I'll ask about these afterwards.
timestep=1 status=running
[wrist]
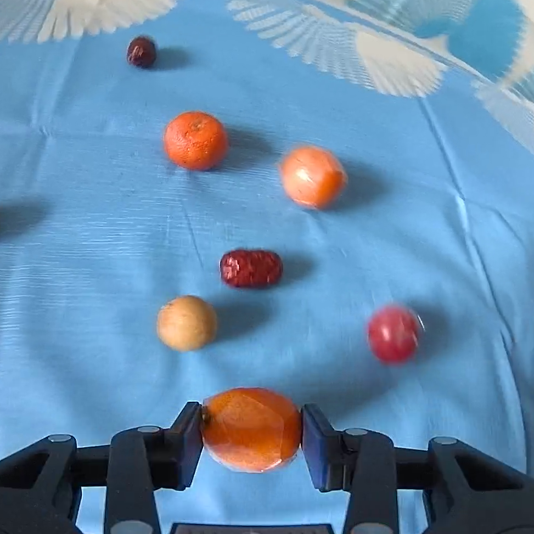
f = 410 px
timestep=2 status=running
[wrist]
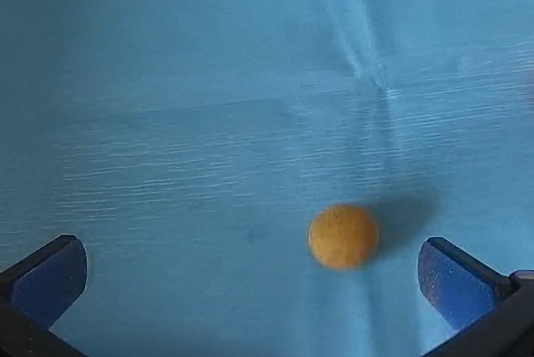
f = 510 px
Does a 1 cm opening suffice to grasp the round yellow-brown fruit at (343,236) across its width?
no
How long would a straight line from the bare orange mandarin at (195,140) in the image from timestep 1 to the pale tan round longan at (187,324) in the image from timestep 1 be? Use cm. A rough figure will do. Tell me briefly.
They're about 11 cm apart.
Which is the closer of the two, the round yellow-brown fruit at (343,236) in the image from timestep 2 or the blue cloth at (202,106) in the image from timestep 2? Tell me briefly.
The nearer one is the round yellow-brown fruit.
